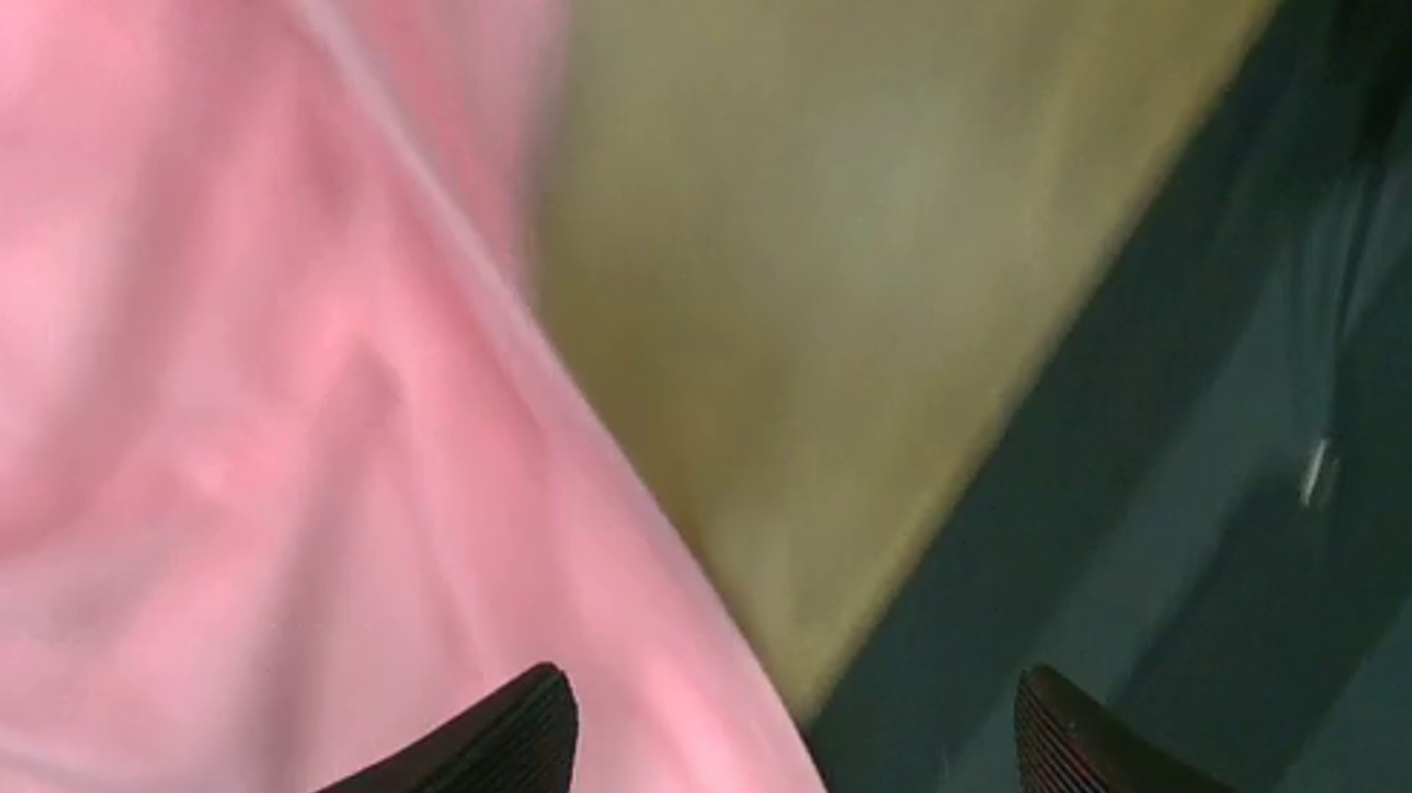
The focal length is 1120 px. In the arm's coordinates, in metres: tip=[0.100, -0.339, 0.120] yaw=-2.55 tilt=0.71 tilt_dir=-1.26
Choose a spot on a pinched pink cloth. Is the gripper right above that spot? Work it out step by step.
Pinched pink cloth: pixel (264, 476)
Where the gripper would land: (697, 521)
Offset right in the image ≈ -0.090 m
Offset up in the image ≈ 0.016 m
Image right, in the arm's axes = (cos(yaw), sin(yaw)) = (cos(-2.55), sin(-2.55)) = (-0.830, -0.558)
Image up, in the arm's axes = (-sin(yaw), cos(yaw)) = (0.558, -0.830)
Move = offset right × image right + offset up × image up = -0.090 × (-0.830, -0.558) + 0.016 × (0.558, -0.830) = (0.084, 0.037) m
Goal = tip + move = (0.100, -0.339) + (0.084, 0.037) = (0.184, -0.302) m
Length of the move = √(0.084² + 0.037²) = 0.092 m
Lined up (within 0.02 m)? 0.092 ≥ 0.02, so no
